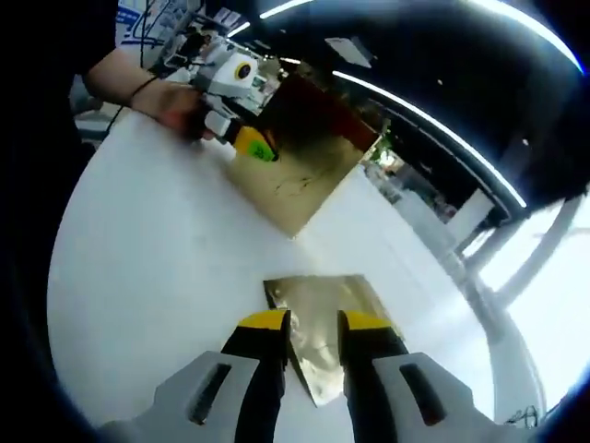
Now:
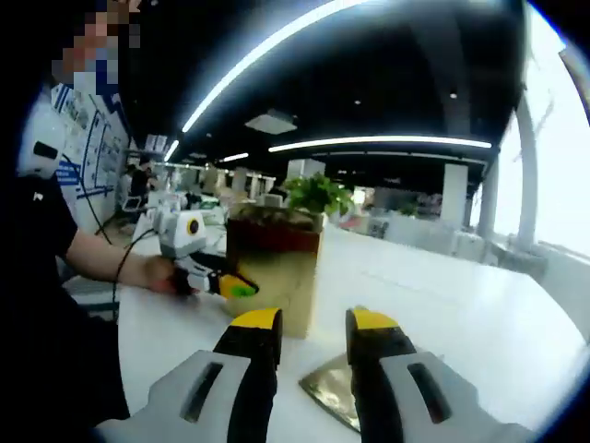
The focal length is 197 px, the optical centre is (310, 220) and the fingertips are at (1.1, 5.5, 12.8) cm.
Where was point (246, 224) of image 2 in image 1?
[309, 88]
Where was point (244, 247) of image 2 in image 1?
[293, 108]
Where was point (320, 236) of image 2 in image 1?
[376, 140]
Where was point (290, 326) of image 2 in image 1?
[284, 216]
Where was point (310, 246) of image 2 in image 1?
[361, 143]
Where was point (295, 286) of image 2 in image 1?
[318, 175]
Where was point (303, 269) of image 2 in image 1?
[339, 162]
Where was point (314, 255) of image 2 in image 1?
[359, 155]
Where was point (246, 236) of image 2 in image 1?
[302, 98]
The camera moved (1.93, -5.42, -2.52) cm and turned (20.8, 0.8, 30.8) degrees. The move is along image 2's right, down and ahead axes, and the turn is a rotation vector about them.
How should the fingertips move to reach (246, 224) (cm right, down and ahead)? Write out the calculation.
In image 1: (309, 88)
Lens distortion: too large to triangulate
Estimated depth ≈ 23.2 cm
Right of the camera ≈ -7.9 cm
Down from the camera ≈ 0.5 cm
Offset = (right, down, depth) − fingertips = (-7.9, 0.5, 23.2) − (1.1, 5.5, 12.8) = (-9.0, -5.0, 10.4) cm
Is that point where the fingertips would close? no
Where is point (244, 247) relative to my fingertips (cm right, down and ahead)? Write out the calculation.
In image 1: (293, 108)
Lens distortion: too large to triangulate
Estimated depth ≈ 23.7 cm
Right of the camera ≈ -8.3 cm
Down from the camera ≈ 3.4 cm
Offset = (right, down, depth) − fingertips = (-8.3, 3.4, 23.7) − (1.1, 5.5, 12.8) = (-9.4, -2.1, 10.9) cm
Is that point where the fingertips would close? no
